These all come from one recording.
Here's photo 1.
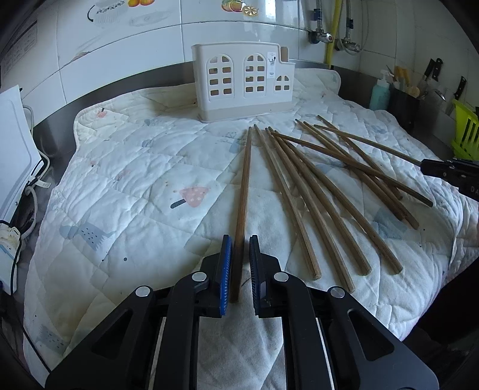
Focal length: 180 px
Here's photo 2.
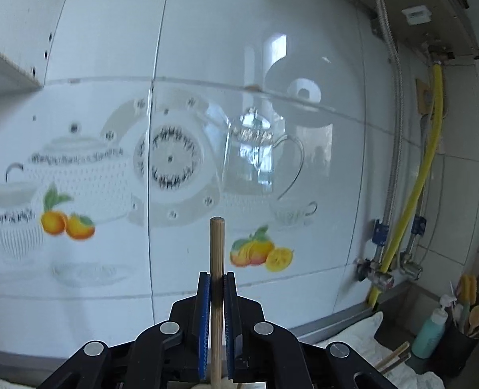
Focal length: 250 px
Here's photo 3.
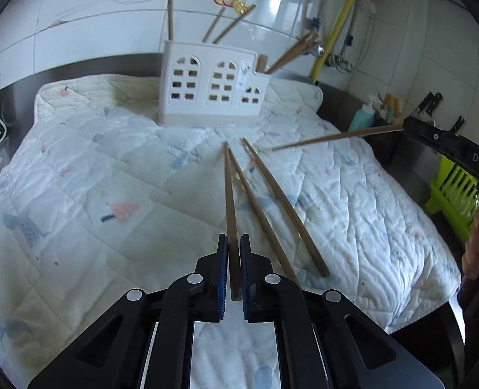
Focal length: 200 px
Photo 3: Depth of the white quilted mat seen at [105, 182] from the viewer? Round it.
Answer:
Roughly 0.18 metres.
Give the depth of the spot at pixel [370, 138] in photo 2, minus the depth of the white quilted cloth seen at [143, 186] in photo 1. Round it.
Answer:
0.20 metres.
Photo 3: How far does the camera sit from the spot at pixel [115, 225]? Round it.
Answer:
Roughly 0.15 metres.
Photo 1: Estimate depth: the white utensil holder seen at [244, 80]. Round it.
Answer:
Roughly 0.27 metres.
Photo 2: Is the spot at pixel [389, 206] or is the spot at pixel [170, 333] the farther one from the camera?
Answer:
The spot at pixel [389, 206].
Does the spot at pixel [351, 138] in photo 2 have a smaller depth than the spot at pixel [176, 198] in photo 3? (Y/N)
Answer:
N.
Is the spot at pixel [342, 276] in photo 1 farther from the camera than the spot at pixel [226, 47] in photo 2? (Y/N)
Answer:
N.
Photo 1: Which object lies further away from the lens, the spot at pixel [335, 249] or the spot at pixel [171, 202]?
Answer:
The spot at pixel [171, 202].
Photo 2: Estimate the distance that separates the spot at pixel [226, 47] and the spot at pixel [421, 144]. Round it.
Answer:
Roughly 0.49 metres.
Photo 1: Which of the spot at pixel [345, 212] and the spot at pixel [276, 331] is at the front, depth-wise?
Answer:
The spot at pixel [276, 331].
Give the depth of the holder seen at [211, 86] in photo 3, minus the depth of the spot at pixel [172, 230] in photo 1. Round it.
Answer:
0.14 metres.
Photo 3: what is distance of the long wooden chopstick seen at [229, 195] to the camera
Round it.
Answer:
Roughly 0.20 metres.
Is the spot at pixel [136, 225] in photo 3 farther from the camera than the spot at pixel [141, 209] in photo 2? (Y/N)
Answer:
N.
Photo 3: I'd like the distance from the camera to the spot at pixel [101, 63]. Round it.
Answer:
Roughly 0.27 metres.
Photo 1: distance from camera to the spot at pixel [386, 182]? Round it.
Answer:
Roughly 0.17 metres.
